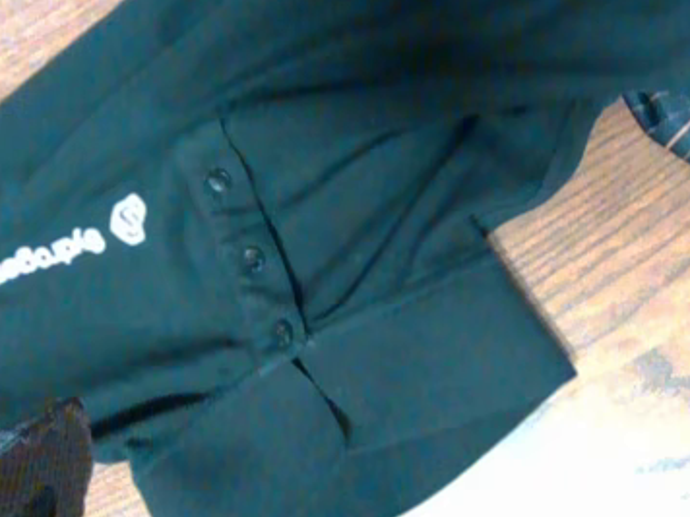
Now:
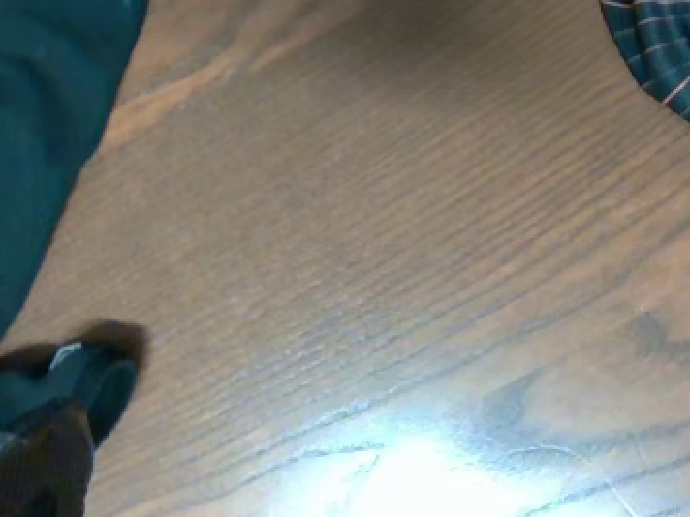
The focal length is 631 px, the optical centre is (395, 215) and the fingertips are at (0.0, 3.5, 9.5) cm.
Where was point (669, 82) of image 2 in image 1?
[671, 127]
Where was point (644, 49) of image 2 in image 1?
[648, 97]
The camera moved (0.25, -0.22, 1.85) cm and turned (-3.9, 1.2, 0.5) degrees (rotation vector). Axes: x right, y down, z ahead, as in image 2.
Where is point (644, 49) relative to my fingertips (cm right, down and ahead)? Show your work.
Match in image 1: (648, 97)
Lens distortion: small
Without the rotation = (648, 97) rotated by (3.9, -1.2, -0.5) degrees = (635, 51)
Parallax in x = 635 - 644 = -9 px, too small to triangulate
Estimated depth ~ 26.7 cm
Right of the camera = (x - centre x) * depth / focal length = (644 - 395) * 26.7 / 631 = 10.5 cm
Down from the camera = (y - centre y) * depth / focal length = (49 - 215) * 26.7 / 631 = -7.0 cm
From the fingertips = (right, down, depth) - fingertips = (10.5, -7.0, 26.7) - (0.0, 3.5, 9.5) = (10.5, -10.5, 17.2) cm
Between the fingers? no
